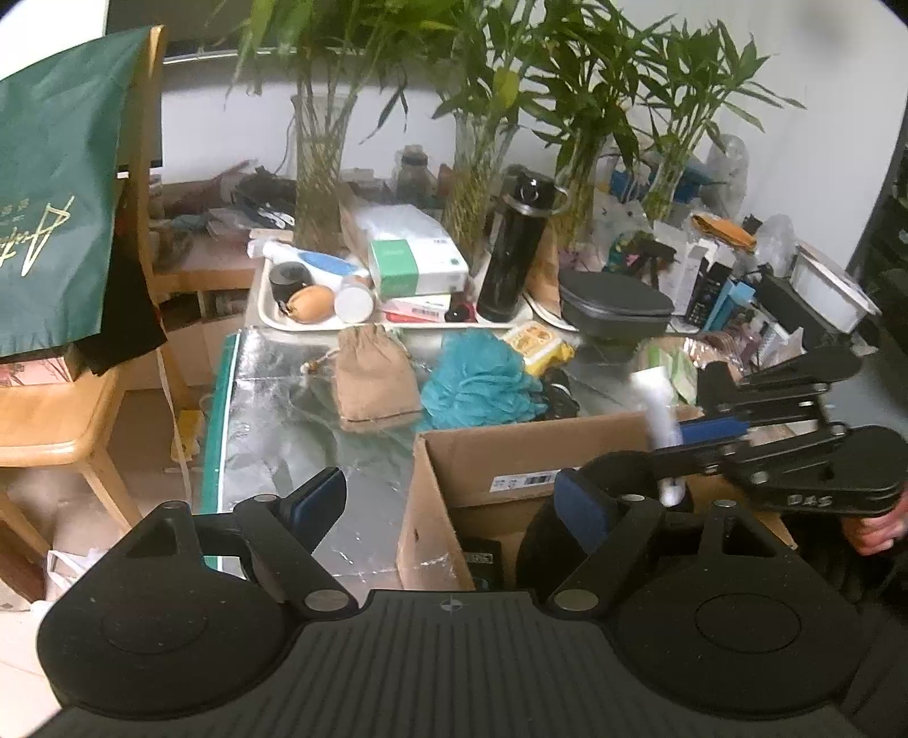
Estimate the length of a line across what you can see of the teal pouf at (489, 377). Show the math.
Real size ≈ 12.1 cm
Edge pixels: (424, 382), (532, 375)
Apparent size = √((532 - 424)² + (382 - 375)²) = 108 px
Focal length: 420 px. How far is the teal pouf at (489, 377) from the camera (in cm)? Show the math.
Depth = focal length · real size / apparent size = 420 · 12.1 / 108 = 47.1 cm
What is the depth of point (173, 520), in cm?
7.6
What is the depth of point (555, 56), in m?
0.578
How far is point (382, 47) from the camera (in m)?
0.452
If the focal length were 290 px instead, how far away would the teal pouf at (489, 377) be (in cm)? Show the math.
Depth = focal length · real size / apparent size = 290 · 12.1 / 108 = 32.5 cm
